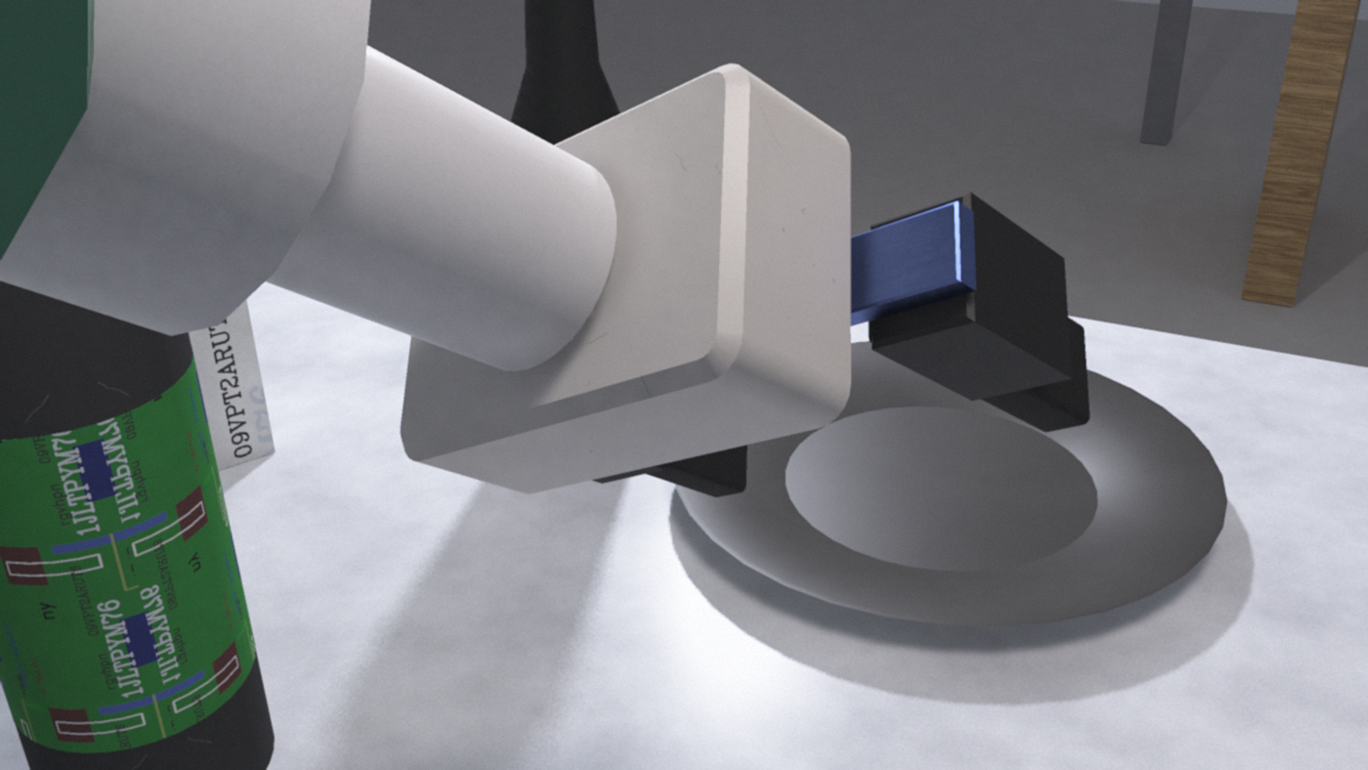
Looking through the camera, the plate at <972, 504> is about 585 mm away.
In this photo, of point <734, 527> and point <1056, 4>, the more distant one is point <1056, 4>.
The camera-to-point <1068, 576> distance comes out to 527 mm.
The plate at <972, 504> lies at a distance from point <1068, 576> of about 67 mm.
